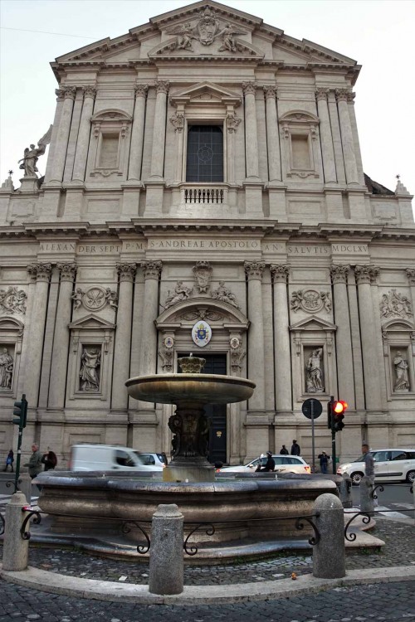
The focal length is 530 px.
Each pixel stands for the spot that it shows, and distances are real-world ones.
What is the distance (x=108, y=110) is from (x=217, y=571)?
22.9 m

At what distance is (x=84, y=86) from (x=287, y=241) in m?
12.6

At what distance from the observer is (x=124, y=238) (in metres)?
22.3

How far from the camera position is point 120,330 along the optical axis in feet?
69.8

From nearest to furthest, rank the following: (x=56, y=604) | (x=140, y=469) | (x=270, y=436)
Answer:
(x=56, y=604) → (x=140, y=469) → (x=270, y=436)

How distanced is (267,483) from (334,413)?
7.02 meters

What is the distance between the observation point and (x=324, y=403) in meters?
20.7

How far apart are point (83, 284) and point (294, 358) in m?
9.31

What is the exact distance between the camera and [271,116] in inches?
969

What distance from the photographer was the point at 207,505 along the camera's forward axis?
692 cm

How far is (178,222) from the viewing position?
2169 centimetres

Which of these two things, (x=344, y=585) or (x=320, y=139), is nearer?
(x=344, y=585)

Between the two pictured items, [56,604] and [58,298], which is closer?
[56,604]

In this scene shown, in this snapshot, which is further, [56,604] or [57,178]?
[57,178]

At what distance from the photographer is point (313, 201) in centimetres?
2342

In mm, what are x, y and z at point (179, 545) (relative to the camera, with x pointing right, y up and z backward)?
(-272, -2294, -5148)

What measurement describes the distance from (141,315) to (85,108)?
10.8 meters

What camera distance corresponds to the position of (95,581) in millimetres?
5562

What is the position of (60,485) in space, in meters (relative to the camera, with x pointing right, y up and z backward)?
(-2.17, -2.58, -7.77)

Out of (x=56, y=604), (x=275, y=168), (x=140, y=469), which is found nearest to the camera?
(x=56, y=604)

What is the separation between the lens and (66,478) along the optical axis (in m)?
7.76

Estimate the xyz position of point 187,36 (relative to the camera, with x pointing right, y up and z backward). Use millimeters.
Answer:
(-989, 13341, -25594)

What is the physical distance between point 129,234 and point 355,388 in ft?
36.7
